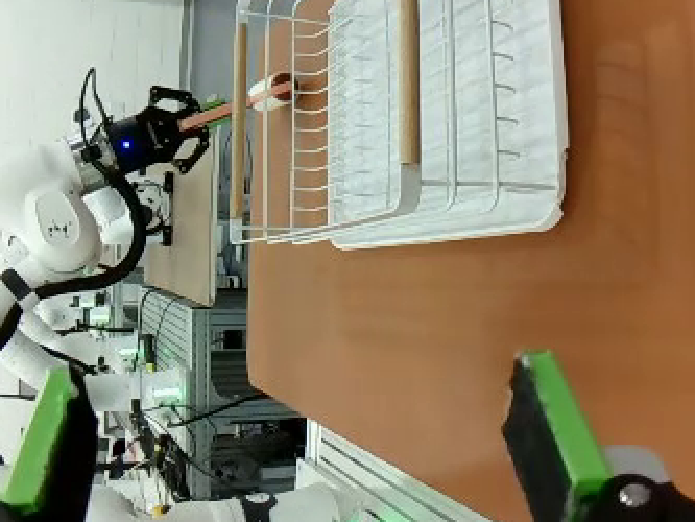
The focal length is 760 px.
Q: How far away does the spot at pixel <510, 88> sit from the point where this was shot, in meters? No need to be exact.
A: about 0.61 metres
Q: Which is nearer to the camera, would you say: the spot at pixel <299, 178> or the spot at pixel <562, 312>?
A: the spot at pixel <562, 312>
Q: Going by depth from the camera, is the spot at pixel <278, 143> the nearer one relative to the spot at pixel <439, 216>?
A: nope
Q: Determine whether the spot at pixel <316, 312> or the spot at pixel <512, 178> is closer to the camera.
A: the spot at pixel <512, 178>
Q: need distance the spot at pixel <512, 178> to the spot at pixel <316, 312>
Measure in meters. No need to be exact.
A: about 0.46 metres
